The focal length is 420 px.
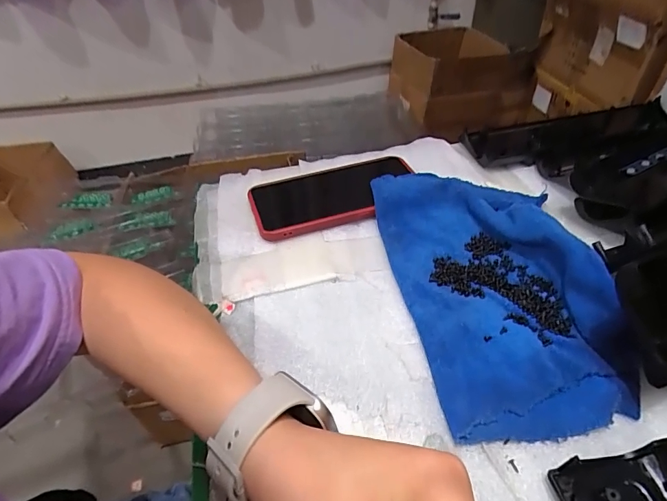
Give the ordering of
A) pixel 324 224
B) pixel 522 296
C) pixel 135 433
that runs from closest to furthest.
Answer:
pixel 522 296, pixel 324 224, pixel 135 433

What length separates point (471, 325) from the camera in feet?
0.96

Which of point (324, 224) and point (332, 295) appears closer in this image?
point (332, 295)

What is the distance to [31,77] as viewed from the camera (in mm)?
1326

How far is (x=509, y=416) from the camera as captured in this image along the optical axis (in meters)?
0.25

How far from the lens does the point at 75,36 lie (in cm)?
129.8

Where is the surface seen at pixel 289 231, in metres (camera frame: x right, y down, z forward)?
(-0.038, -0.016, 0.361)

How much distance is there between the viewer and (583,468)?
0.22m

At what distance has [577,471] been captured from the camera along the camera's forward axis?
220 millimetres

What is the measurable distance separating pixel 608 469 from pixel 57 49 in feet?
5.45

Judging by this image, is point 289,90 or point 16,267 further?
point 289,90

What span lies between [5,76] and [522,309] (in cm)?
162.8

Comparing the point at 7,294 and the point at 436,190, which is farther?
the point at 436,190

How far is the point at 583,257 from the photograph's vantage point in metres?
0.28

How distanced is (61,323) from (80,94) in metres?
1.43

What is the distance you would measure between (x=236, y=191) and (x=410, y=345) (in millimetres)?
233

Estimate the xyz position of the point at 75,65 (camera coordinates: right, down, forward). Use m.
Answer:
(-0.833, -0.597, 1.349)

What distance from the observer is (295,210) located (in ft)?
1.40

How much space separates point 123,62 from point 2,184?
626 mm

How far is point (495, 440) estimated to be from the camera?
0.794ft

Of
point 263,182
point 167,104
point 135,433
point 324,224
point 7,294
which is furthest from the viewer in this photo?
point 167,104

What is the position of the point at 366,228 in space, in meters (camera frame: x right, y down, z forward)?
(0.030, -0.020, 0.379)

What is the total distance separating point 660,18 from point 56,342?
1392mm
